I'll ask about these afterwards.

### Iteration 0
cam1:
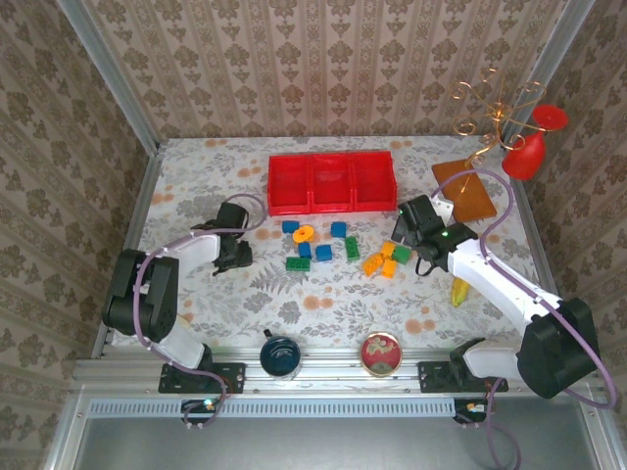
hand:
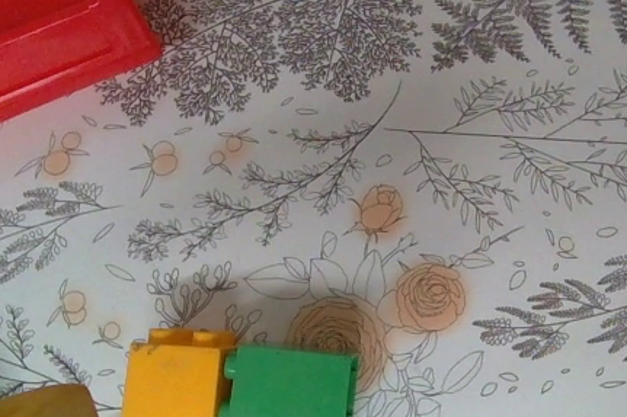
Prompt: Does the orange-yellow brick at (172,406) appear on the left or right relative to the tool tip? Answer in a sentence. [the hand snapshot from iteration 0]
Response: I'm going with left.


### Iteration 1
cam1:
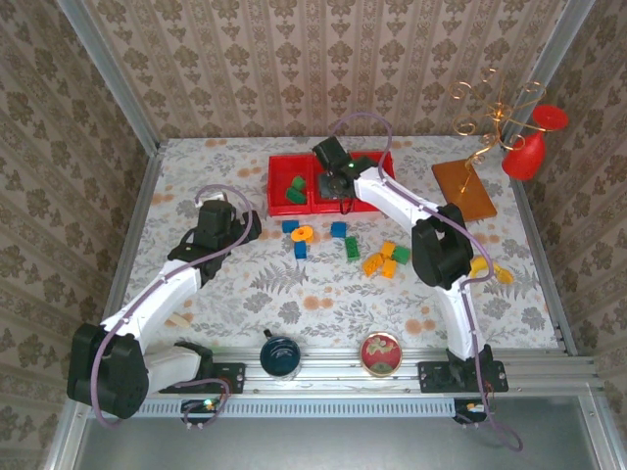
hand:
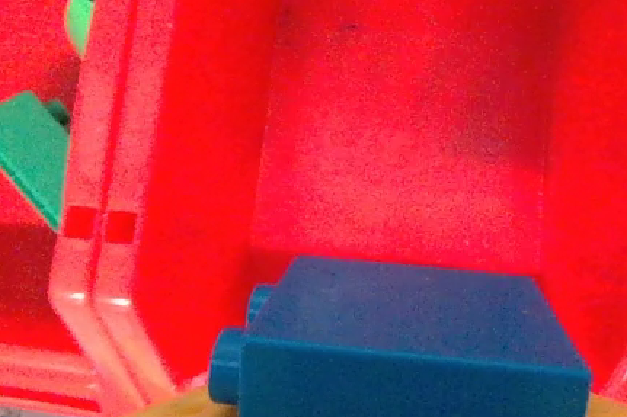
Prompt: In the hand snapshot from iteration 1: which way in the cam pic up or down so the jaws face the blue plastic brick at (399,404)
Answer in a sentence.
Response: I'd say up.

